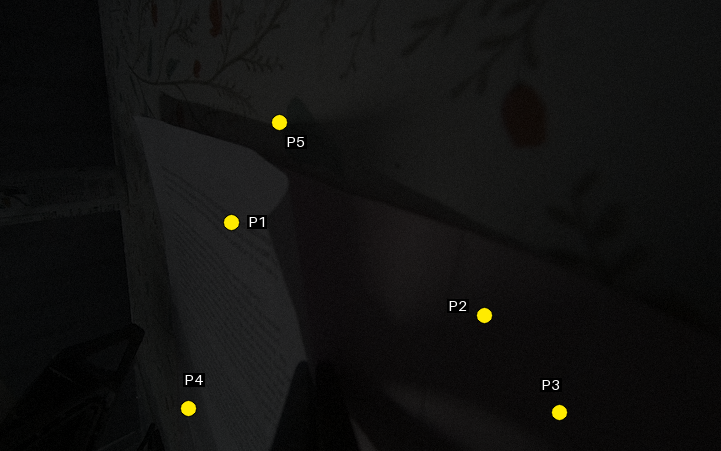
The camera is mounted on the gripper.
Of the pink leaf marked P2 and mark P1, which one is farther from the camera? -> mark P1
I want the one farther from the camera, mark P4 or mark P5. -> mark P4
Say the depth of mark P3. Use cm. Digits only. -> 5.8
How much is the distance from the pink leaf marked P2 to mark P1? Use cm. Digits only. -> 10.9
